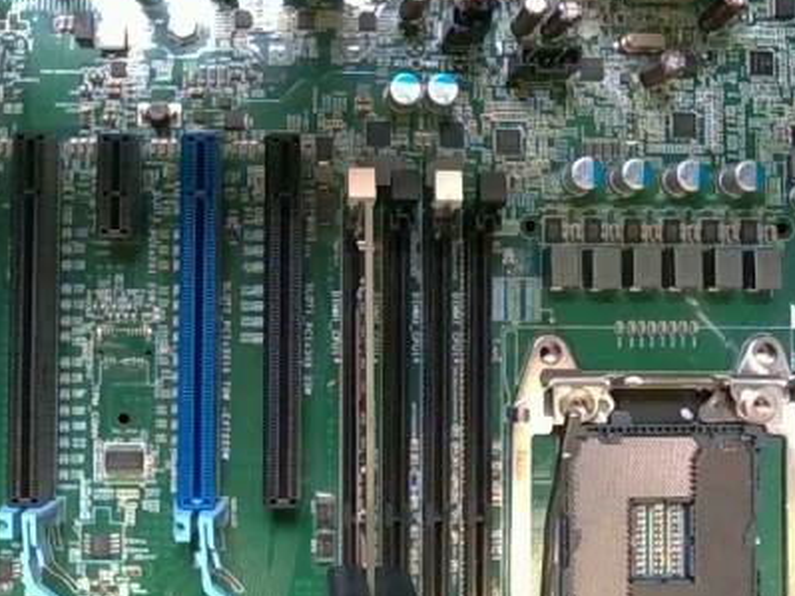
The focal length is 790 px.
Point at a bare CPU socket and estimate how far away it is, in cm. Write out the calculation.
Position in the image: (660, 539)
Endpoints: (566, 543), (752, 543)
Apparent size = 752 - 566 = 186 px
True size ≈ 4.8 cm
Distance from the camera = focal length · true size / apparent size = 790 · 4.8 / 186 = 20.4 cm
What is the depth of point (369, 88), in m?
0.201
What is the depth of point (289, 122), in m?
0.201
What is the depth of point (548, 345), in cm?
19.9
